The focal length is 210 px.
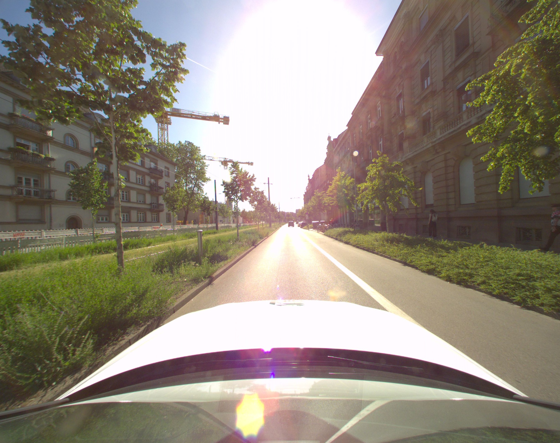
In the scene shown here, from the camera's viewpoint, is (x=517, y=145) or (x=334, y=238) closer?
(x=517, y=145)

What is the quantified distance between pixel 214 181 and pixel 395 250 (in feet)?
118

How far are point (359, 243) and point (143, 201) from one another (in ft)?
124

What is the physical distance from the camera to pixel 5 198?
1853 centimetres

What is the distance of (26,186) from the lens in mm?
20151

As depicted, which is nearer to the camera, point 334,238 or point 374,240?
point 374,240

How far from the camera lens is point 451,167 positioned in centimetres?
1351

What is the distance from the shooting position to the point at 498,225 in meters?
10.4

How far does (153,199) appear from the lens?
3919 centimetres

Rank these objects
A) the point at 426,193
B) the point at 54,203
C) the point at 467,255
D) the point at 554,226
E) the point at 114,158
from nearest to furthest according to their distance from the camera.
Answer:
the point at 114,158, the point at 467,255, the point at 554,226, the point at 426,193, the point at 54,203

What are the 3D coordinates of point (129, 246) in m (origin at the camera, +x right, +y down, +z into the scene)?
(-11.01, 1.82, 14.93)

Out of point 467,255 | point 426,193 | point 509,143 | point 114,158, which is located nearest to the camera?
point 114,158

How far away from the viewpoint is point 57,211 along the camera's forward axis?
893 inches

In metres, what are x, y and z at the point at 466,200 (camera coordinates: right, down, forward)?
(11.22, -1.18, 12.89)

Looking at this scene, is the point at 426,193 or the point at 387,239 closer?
the point at 387,239

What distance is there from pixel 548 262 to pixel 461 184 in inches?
417

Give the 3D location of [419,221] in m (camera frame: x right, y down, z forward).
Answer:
(11.03, 0.12, 17.03)

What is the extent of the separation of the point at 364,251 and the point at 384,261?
2.76 meters

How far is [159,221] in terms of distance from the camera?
132 feet

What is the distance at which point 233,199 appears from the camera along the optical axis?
47.2ft

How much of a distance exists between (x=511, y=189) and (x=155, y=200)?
151 feet

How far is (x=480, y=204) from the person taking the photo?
1143cm

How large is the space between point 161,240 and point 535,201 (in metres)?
24.5
